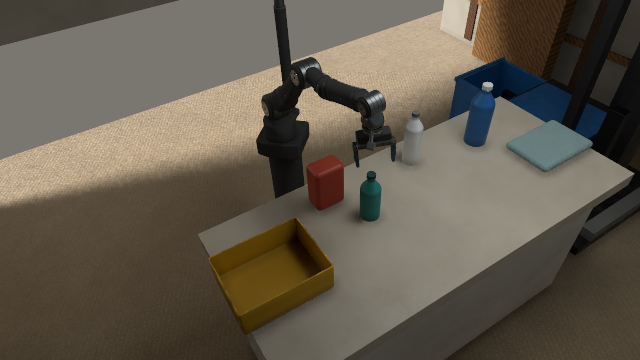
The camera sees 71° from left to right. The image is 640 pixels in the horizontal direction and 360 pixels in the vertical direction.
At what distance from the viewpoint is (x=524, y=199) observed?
1.78m

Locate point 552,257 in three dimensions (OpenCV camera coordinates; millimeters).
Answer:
(1127, 376, 2162)

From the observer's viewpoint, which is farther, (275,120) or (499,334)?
(499,334)

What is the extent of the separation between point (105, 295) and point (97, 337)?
0.26m

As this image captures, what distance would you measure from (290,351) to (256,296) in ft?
0.75

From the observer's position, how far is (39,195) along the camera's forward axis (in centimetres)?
317.2

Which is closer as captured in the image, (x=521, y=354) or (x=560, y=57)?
(x=521, y=354)

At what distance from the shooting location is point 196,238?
281.8 centimetres

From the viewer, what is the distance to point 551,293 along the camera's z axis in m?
2.42

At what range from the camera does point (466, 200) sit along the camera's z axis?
70.62 inches

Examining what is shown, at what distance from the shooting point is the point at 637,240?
8.704 feet

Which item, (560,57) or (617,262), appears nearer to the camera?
(617,262)

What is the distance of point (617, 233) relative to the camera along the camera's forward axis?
106.19 inches

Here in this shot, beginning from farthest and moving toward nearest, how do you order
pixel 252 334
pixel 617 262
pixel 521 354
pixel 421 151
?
pixel 617 262
pixel 521 354
pixel 421 151
pixel 252 334

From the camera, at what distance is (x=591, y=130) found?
8.688 ft

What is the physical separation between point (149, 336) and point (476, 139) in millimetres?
1919

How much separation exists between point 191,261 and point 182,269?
0.07 meters

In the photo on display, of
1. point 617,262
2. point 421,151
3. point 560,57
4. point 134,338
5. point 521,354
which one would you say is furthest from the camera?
point 560,57

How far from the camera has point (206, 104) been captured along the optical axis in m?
3.92

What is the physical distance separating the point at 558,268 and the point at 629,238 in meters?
0.68

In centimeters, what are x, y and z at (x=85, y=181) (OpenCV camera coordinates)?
(-171.3, 1.1, 325.9)

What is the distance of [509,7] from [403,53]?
1059 millimetres

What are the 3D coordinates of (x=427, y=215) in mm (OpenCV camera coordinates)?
(421, 139, 1745)
